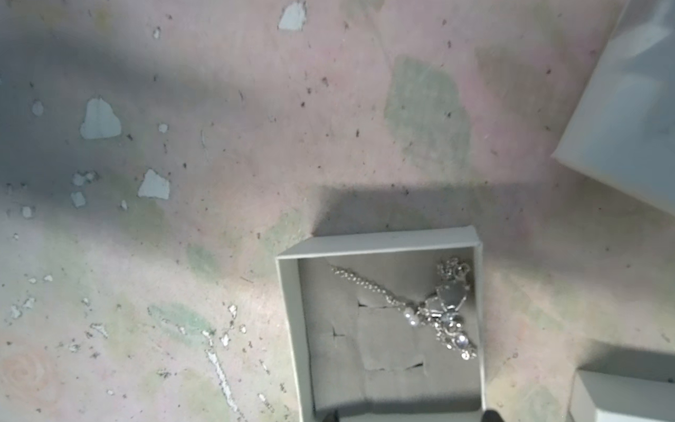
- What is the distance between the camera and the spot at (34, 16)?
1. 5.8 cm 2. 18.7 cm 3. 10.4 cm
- 2. 18.7 cm
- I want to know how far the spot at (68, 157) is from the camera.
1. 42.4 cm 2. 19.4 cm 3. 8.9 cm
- 2. 19.4 cm
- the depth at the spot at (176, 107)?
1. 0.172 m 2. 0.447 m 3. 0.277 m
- 1. 0.172 m
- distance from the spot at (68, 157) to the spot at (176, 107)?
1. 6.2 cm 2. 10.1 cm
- 1. 6.2 cm
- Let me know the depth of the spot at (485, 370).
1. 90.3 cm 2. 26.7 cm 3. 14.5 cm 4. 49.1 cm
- 3. 14.5 cm
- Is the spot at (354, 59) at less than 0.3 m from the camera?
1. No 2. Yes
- 2. Yes
